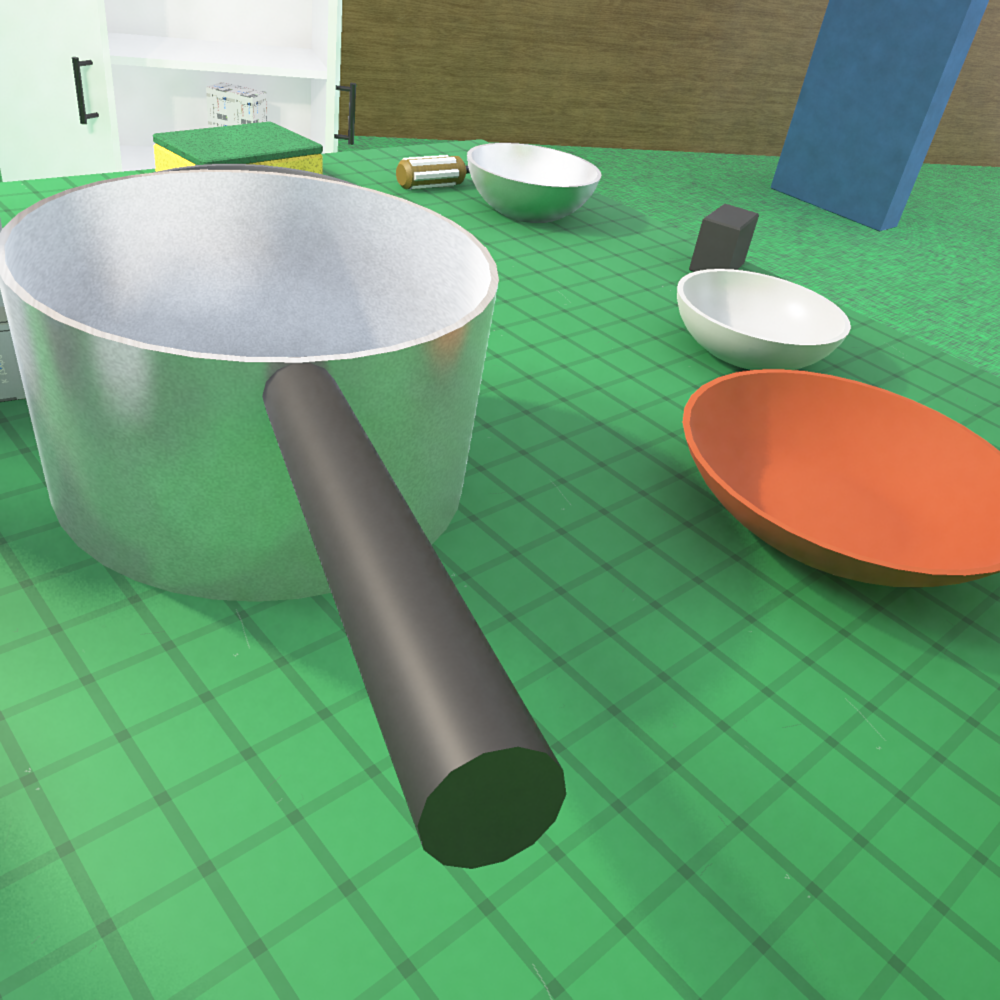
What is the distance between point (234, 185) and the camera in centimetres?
38.2

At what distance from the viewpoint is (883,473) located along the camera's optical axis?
42.5cm

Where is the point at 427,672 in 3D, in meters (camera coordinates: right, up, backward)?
(-0.011, -0.026, -0.134)

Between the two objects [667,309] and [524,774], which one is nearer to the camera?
[524,774]

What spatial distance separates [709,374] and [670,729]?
0.866 feet

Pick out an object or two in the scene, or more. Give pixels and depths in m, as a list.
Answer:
- screwdriver (431, 172): 0.678 m

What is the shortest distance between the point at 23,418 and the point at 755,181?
3.34 m

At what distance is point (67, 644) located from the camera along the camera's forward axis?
28.4 centimetres

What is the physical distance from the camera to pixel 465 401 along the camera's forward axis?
0.32 m

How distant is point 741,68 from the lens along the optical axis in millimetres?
3380

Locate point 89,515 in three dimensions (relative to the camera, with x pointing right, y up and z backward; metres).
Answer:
(-0.139, -0.005, -0.303)

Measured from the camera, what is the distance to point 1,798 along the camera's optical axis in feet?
0.78

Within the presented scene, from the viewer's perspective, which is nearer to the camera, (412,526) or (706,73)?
(412,526)

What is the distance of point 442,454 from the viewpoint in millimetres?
320

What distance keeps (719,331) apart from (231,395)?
0.998 feet

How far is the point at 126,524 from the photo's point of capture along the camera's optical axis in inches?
11.61

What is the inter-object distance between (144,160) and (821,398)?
5.958 feet

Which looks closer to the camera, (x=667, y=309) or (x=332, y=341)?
(x=332, y=341)
